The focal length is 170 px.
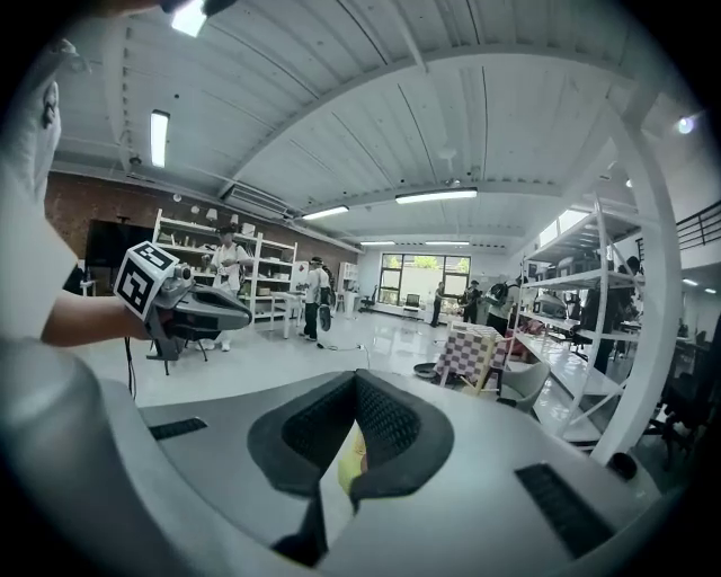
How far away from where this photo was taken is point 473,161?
1670 mm

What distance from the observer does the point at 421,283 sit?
5.370 m

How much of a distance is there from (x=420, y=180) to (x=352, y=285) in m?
3.783

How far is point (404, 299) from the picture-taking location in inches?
218.91

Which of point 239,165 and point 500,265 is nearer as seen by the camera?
point 239,165

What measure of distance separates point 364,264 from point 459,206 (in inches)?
134.57

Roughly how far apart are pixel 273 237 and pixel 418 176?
3678 millimetres

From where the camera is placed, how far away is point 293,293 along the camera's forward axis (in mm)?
3244

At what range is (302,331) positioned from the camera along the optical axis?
3.396 metres

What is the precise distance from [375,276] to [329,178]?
11.521ft

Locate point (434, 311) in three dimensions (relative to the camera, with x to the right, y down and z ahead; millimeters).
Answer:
(2467, 884, 5210)

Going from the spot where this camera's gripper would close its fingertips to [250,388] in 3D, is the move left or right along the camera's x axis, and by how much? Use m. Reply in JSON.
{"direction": "left", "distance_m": 1.072}

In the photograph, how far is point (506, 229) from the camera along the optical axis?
3167mm

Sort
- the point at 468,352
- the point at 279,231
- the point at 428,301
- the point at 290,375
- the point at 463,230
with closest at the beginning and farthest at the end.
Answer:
the point at 468,352 → the point at 290,375 → the point at 463,230 → the point at 279,231 → the point at 428,301

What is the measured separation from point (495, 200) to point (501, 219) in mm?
880

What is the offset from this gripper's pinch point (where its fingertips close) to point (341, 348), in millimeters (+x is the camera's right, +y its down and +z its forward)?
(-273, 1061, 2721)

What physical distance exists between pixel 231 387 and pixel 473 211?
4.699m

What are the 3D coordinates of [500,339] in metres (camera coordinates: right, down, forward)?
(1.449, 0.564, 1.389)

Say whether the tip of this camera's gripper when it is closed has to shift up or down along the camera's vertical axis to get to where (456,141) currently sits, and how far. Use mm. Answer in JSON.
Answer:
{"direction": "up", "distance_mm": 1685}

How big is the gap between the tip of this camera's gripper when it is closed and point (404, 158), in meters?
2.607

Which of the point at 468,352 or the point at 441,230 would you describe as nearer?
the point at 468,352

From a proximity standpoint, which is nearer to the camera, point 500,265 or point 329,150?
point 329,150

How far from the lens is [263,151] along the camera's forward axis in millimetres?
1615

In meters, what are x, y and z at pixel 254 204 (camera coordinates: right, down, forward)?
(-2.072, -1.591, 2.906)

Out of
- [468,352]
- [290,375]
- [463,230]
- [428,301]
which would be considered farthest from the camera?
[428,301]

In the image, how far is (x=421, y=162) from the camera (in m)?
1.965

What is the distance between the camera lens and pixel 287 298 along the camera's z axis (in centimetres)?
291.4
